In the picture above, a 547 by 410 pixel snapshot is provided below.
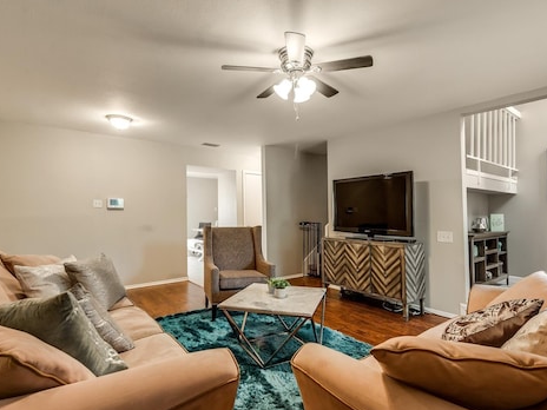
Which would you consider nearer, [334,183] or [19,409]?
[19,409]

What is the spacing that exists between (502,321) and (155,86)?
2.97m

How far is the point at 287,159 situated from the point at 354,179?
172cm

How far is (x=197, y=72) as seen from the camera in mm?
2508

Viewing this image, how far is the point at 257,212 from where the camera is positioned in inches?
241

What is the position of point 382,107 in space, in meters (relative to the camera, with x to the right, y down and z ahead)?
(1.19, -1.04, 3.32)

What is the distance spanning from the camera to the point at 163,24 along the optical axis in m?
1.90

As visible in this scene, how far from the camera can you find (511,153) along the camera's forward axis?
4666 mm

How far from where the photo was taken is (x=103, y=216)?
14.4ft

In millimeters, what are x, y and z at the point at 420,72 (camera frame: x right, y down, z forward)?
(1202, -1070, 2514)

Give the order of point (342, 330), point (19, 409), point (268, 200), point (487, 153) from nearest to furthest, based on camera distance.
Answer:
point (19, 409) < point (342, 330) < point (487, 153) < point (268, 200)

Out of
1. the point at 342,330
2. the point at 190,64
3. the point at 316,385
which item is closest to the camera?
the point at 316,385

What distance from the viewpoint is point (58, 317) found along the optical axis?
102 centimetres

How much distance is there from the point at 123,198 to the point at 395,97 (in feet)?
12.8

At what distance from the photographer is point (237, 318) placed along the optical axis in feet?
10.5

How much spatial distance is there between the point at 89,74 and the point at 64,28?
0.65 m

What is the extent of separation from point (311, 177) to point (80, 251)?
157 inches

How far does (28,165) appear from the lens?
12.8 ft

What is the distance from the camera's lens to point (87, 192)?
428cm

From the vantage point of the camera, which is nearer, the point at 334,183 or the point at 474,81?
the point at 474,81

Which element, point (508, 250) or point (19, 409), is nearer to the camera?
point (19, 409)

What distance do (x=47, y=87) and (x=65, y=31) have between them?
1.12m

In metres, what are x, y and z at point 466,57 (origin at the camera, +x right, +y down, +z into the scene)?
(1.43, -1.09, 2.29)
